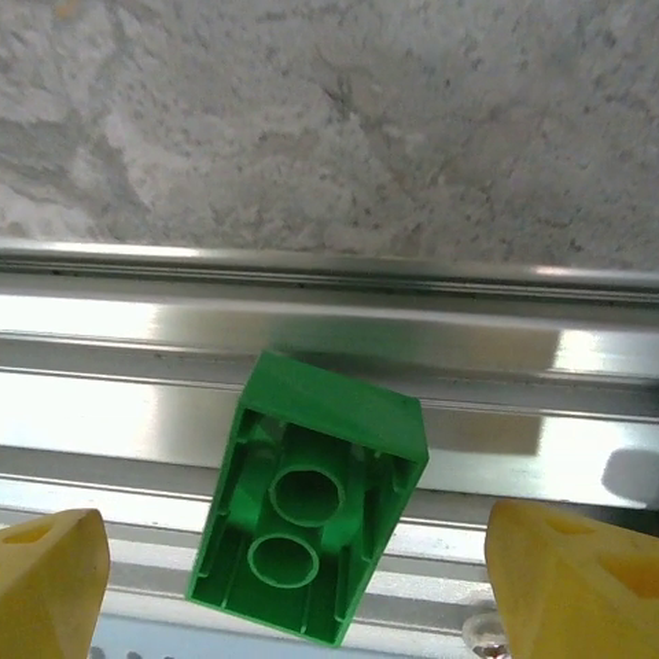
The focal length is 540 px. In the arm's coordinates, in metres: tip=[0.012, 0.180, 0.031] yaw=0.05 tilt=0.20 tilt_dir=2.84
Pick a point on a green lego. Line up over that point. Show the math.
Green lego: at (310, 515)
Where the gripper would land: (297, 533)
Error right in the image ≈ 0.003 m
Error up in the image ≈ 0.008 m
Image right, in the arm's axes = (cos(yaw), sin(yaw)) = (cos(0.05), sin(0.05)) = (0.999, 0.050)
Image up, in the arm's axes = (-sin(yaw), cos(yaw)) = (-0.050, 0.999)
Move = error right · image right + error up · image up = 0.003 · (0.999, 0.050) + 0.008 · (-0.050, 0.999) = (0.003, 0.008) m
Goal = tip + move = (0.012, 0.180) + (0.003, 0.008) = (0.015, 0.188) m
Distance to move = √(0.003² + 0.008²) = 0.009 m
Already lined up (within 0.02 m)? 0.009 < 0.02, so yes
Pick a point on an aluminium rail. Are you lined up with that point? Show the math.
Aluminium rail: at (56, 343)
Where the gripper would land: (297, 533)
Error right in the image ≈ -0.054 m
Error up in the image ≈ 0.025 m
Image right, in the arm's axes = (cos(yaw), sin(yaw)) = (cos(0.05), sin(0.05)) = (0.999, 0.050)
Image up, in the arm's axes = (-sin(yaw), cos(yaw)) = (-0.050, 0.999)
Move = error right · image right + error up · image up = -0.054 · (0.999, 0.050) + 0.025 · (-0.050, 0.999) = (-0.055, 0.022) m
Goal = tip + move = (0.012, 0.180) + (-0.055, 0.022) = (-0.043, 0.202) m
Distance to move = √((-0.055)² + 0.022²) = 0.059 m
Lined up (within 0.02 m)? 0.059 ≥ 0.02, so no
